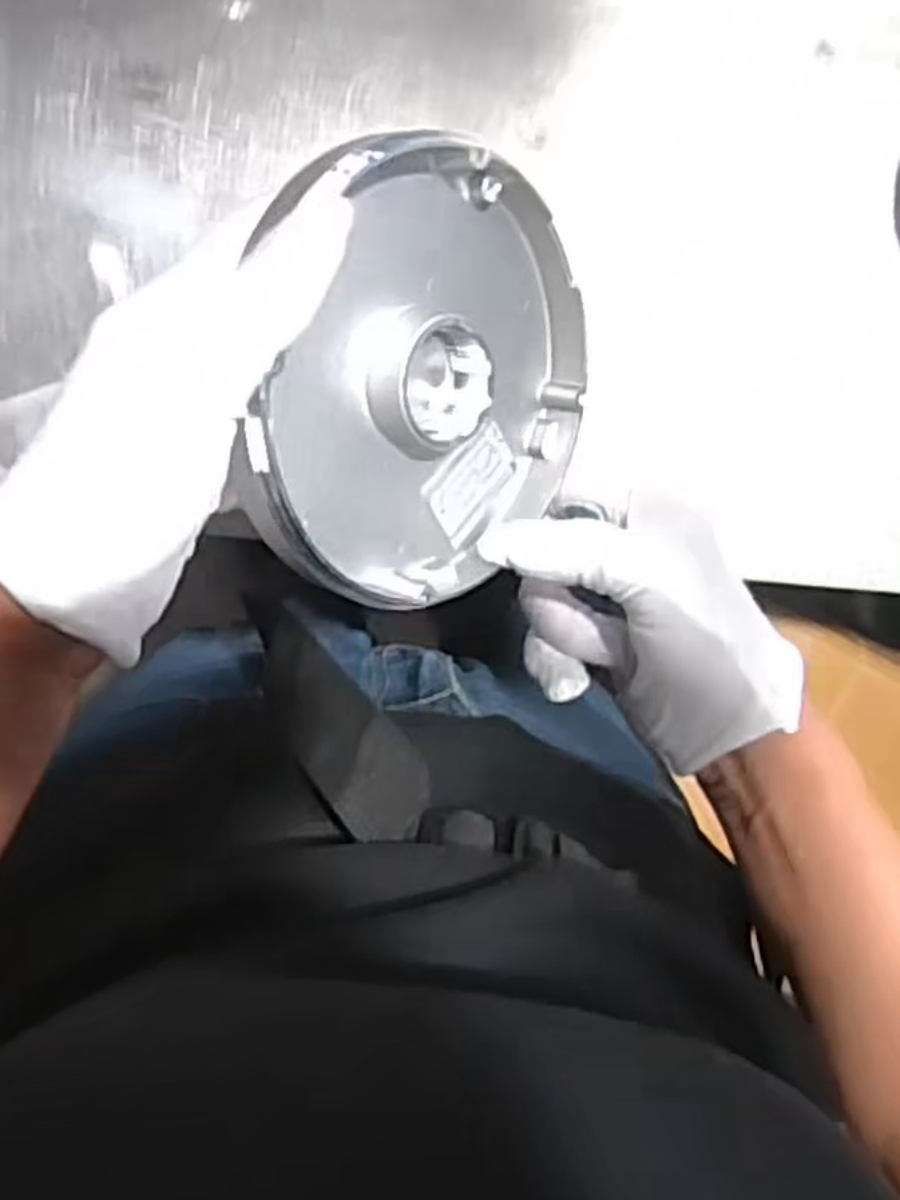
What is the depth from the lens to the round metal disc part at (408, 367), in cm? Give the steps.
Opposite edges: (408, 131), (408, 609)
Real size parallel to the image plane ≈ 15.1 cm
Apparent size = 609 − 131 = 478 px
Focal length ≈ 1040 px
Distance from the camera = focal length × real size ÷ apparent size = 1040 × 15.1 ÷ 478 = 32.9 cm
